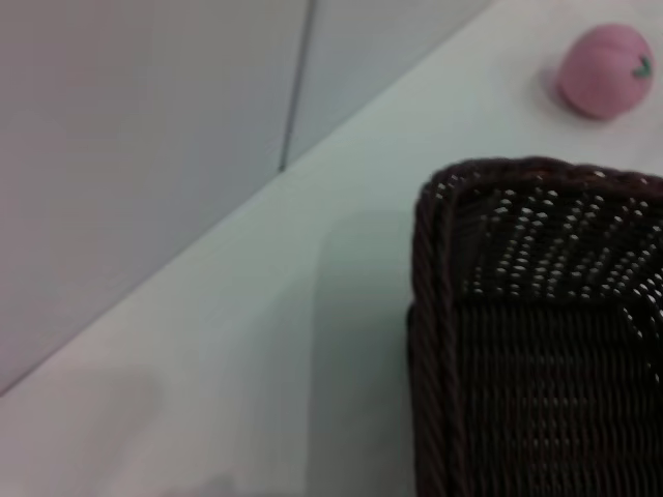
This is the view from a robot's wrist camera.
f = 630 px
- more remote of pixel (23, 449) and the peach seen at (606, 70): peach seen at (606, 70)
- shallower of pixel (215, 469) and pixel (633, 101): pixel (215, 469)
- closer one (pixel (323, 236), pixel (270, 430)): pixel (270, 430)
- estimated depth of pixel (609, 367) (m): 0.393
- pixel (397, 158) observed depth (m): 0.448
